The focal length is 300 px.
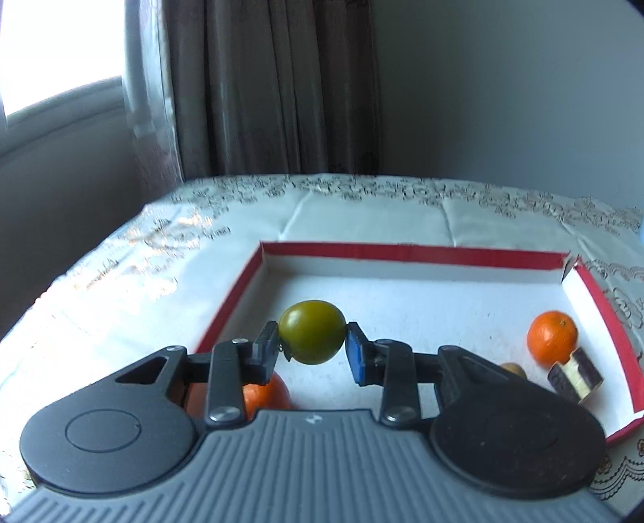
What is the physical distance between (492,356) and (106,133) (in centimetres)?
84.0

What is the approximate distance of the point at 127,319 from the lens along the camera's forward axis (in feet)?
0.797

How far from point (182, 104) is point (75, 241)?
1.414ft

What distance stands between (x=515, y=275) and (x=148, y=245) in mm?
436

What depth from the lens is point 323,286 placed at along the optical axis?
0.869ft

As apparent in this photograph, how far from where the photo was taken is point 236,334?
216 millimetres

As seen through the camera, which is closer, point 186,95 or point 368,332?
point 368,332

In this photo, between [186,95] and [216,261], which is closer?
[216,261]

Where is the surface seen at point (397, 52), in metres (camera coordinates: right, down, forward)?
(0.323, -0.775, 0.928)

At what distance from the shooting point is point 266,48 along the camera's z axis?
620 millimetres

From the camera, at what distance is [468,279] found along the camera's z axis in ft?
0.822

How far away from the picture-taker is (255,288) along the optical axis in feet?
0.836

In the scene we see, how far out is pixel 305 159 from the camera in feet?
2.840

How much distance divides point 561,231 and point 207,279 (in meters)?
0.471

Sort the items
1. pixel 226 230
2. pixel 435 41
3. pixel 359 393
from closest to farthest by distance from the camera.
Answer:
pixel 359 393, pixel 226 230, pixel 435 41

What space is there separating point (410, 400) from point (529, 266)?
0.250 metres

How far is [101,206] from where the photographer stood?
613 mm

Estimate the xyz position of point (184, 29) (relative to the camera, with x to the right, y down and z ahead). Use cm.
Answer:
(-26.9, -47.0, 44.8)

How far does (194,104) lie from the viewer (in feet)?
1.805

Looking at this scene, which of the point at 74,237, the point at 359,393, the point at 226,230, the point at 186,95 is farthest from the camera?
the point at 74,237

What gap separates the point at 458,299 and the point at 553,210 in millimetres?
334

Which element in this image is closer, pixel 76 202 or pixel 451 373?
pixel 451 373

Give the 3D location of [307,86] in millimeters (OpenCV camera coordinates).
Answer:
(-18, -480, 762)
